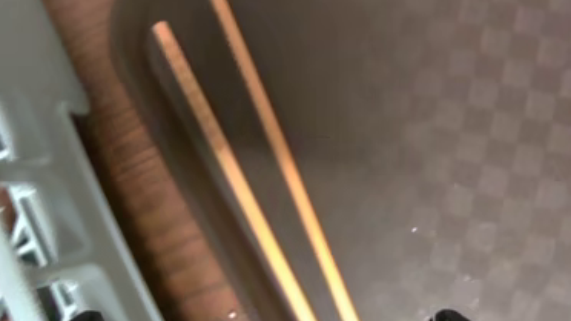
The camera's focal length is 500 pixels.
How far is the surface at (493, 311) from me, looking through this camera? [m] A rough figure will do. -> roughly 0.22 m
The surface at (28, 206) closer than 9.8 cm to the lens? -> no
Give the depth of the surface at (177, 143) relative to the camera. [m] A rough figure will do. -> roughly 0.24 m
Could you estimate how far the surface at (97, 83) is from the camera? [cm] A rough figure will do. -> roughly 25 cm
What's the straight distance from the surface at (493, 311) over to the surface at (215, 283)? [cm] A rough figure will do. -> roughly 12 cm
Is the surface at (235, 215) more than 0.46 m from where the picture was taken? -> no
